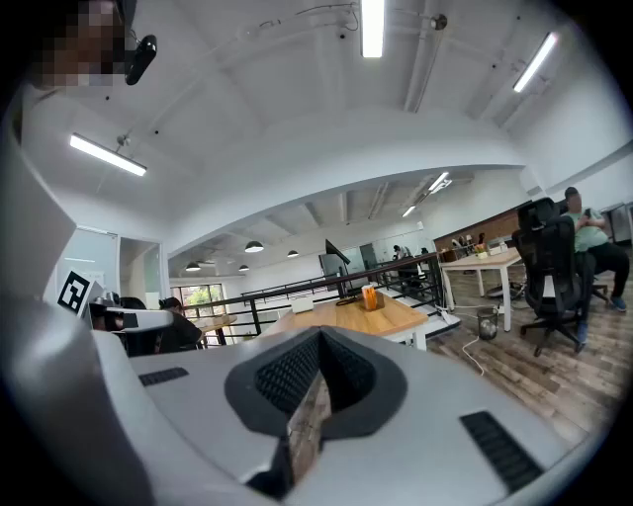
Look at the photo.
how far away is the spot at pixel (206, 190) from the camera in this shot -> About 242cm
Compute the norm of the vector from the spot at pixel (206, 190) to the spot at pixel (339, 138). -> About 265cm
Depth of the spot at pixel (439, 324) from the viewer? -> About 155cm
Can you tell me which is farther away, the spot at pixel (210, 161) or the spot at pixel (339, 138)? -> The spot at pixel (210, 161)
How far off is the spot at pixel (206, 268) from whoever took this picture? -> About 541cm
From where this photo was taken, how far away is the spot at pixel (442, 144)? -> About 172cm
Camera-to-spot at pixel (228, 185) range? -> About 231cm
